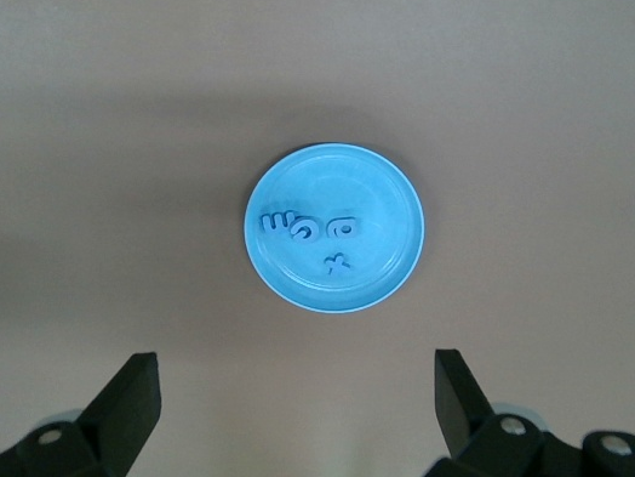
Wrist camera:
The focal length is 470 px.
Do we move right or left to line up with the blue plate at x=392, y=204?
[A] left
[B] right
B
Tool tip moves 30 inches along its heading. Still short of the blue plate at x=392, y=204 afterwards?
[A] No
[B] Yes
A
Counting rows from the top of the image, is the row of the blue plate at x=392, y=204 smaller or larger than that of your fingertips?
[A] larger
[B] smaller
B
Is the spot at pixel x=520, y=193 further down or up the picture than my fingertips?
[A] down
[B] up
B
